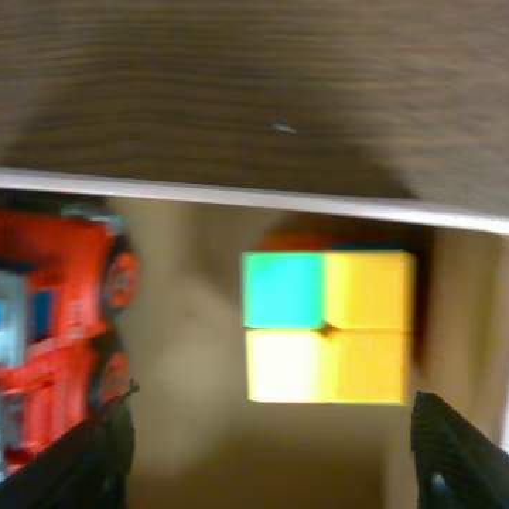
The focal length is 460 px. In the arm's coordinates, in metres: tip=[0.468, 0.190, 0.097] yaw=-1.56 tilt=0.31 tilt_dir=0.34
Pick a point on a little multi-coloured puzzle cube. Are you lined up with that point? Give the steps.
Little multi-coloured puzzle cube: at (328, 299)
Where the gripper would land: (277, 341)
Offset right in the picture ~ 0.016 m
Offset up in the picture ~ 0.014 m
Picture right, in the arm's axes = (cos(yaw), sin(yaw)) = (cos(-1.56), sin(-1.56)) = (0.011, -1.000)
Picture up, in the arm's axes = (-sin(yaw), cos(yaw)) = (1.000, 0.011)
Move = offset right * picture right + offset up * picture up = 0.016 * (0.011, -1.000) + 0.014 * (1.000, 0.011) = (0.014, -0.016) m
Target = tip + move = (0.468, 0.190) + (0.014, -0.016) = (0.482, 0.174) m
Length of the move = sqrt(0.014**2 + (-0.016)**2) = 0.021 m
Lined up (within 0.02 m)? 0.021 >= 0.02, so no
